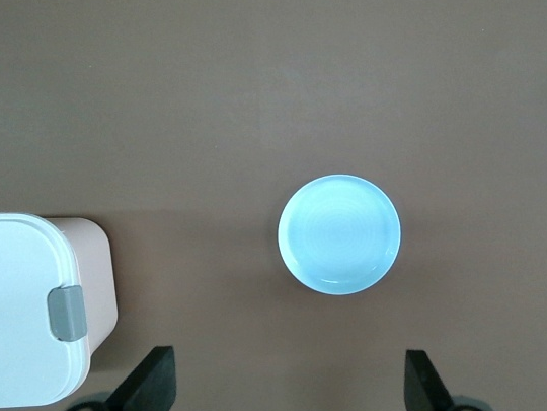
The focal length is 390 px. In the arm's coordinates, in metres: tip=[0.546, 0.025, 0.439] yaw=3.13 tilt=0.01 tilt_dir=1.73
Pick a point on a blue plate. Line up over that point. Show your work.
Blue plate: pixel (340, 223)
Spot straight below the gripper: (309, 218)
Offset right in the picture ~ 0.048 m
Offset up in the picture ~ -0.009 m
Picture right, in the arm's axes = (cos(yaw), sin(yaw)) = (cos(3.13), sin(3.13)) = (-1.000, 0.012)
Picture up, in the arm's axes = (-sin(yaw), cos(yaw)) = (-0.012, -1.000)
Move = offset right * picture right + offset up * picture up = 0.048 * (-1.000, 0.012) + (-0.009) * (-0.012, -1.000) = (-0.048, 0.010) m
New position = tip + move = (0.546, 0.025) + (-0.048, 0.010) = (0.498, 0.035) m
Distance to move = sqrt((-0.048)**2 + 0.010**2) = 0.049 m
Lined up before the move (within 0.02 m)? 0.049 >= 0.02, so no
